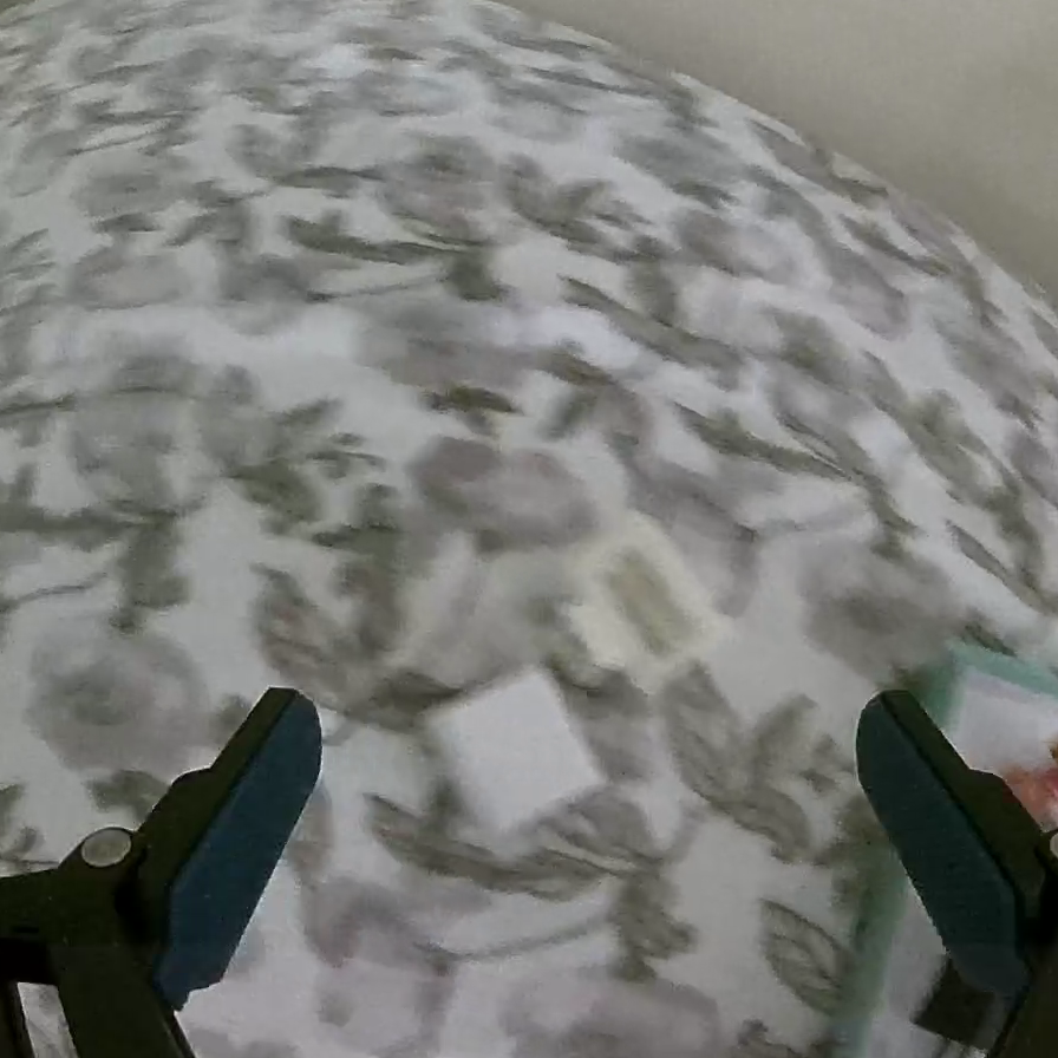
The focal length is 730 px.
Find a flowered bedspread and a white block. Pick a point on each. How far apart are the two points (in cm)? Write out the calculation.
Flowered bedspread: pixel (229, 330), depth ≈ 26.9 cm
White block: pixel (517, 762), depth ≈ 20.5 cm
Offset across the image ≈ 19.4 cm
Depth offset = 26.9 − 20.5 = 6.4 cm
Straight-line distance = √(offset across the image² + depth offset²) = √(19.4² + 6.4²) = 20.4 cm
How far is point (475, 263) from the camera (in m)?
0.32
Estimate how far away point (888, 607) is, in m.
0.28
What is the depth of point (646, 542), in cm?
27.2
